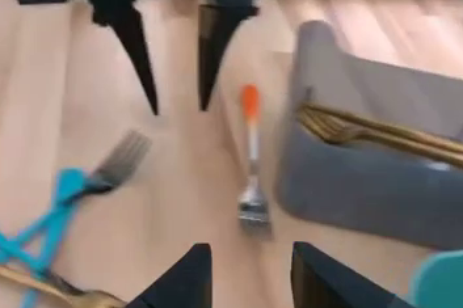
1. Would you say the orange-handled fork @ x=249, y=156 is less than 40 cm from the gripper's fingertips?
yep
